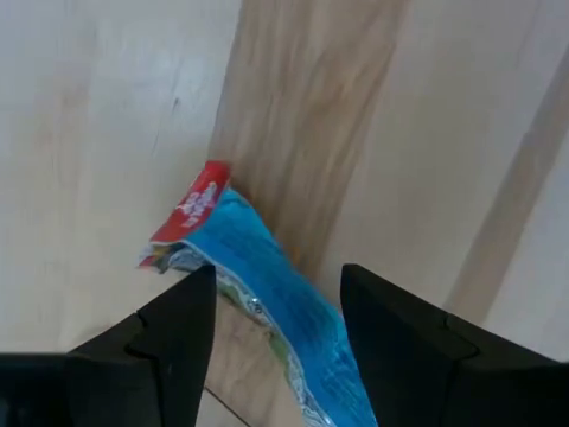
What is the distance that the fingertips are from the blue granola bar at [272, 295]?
0.3 inches
